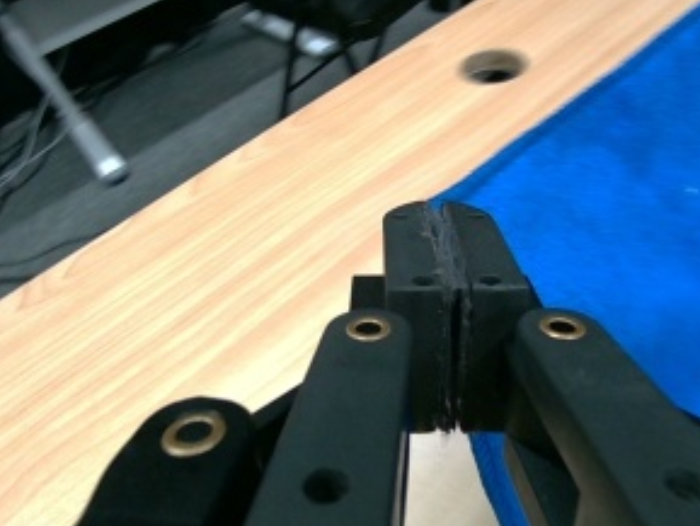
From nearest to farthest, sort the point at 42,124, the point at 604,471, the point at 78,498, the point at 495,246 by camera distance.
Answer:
1. the point at 604,471
2. the point at 495,246
3. the point at 78,498
4. the point at 42,124

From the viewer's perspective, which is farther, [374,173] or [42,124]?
[42,124]

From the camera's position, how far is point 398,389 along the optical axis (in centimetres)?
6.5

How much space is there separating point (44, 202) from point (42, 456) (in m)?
1.50

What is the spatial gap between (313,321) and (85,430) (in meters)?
0.12

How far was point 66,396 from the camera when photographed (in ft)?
0.91

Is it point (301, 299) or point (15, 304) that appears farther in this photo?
point (15, 304)

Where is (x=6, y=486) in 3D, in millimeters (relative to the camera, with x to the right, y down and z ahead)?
(-155, 101, 251)

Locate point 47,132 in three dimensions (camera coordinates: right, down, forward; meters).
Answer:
(-0.990, -0.431, 1.804)

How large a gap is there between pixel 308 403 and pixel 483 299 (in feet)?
0.11

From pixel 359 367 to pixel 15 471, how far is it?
25.5cm

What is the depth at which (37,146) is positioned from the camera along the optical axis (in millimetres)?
1755

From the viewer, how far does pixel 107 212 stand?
146.6cm

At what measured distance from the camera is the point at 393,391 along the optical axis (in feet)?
0.21

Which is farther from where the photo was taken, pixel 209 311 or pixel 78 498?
pixel 209 311

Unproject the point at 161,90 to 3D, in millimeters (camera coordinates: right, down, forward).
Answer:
(-642, -590, 1850)

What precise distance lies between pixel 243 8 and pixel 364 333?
7.714ft

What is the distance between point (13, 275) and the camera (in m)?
1.38

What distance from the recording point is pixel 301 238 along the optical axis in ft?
1.03

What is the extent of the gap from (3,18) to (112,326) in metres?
1.58

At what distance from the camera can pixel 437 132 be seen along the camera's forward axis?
354 mm

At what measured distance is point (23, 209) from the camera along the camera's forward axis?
5.090 ft

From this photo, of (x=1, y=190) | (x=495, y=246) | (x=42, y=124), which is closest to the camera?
(x=495, y=246)
